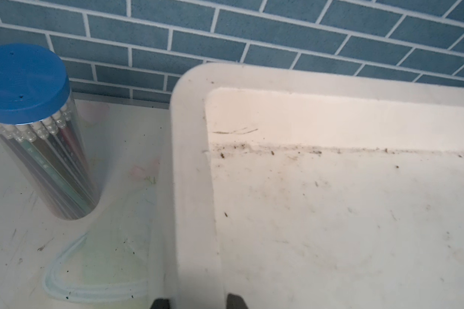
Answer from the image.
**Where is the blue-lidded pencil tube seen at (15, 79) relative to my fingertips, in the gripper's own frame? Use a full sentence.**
The gripper should go 13.4cm to the left, 5.4cm up and 12.8cm forward.

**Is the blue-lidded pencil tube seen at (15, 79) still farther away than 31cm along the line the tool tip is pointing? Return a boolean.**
false

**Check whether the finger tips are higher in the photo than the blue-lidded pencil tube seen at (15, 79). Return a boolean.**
False.

